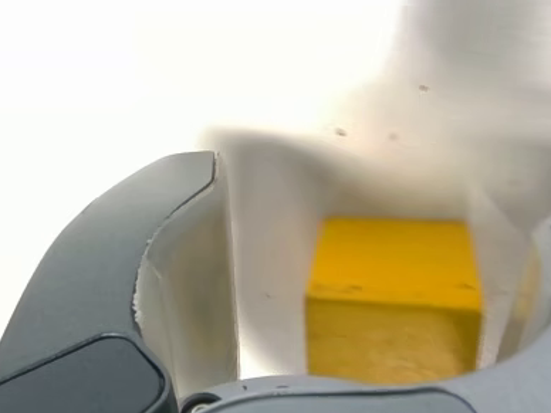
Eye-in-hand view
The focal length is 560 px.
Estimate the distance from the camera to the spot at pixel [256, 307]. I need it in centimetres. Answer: 18.8 cm
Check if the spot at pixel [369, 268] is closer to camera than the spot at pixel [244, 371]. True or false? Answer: true
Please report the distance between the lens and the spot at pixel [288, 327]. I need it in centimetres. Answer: 18.9 cm
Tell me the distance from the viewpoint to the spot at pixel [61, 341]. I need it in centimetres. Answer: 7.2 cm
